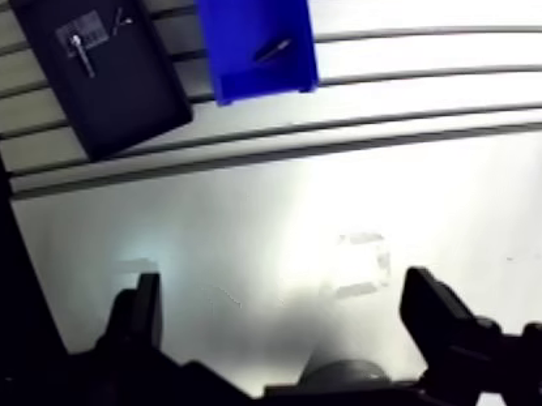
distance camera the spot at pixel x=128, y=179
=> 56.3 centimeters from the camera.
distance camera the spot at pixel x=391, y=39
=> 53.5 centimeters from the camera.
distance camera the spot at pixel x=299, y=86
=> 50.8 centimeters from the camera.
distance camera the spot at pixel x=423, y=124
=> 58.4 centimeters from the camera.
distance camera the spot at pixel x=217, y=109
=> 54.9 centimeters from the camera.
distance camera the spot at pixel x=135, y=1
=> 47.6 centimeters from the camera.
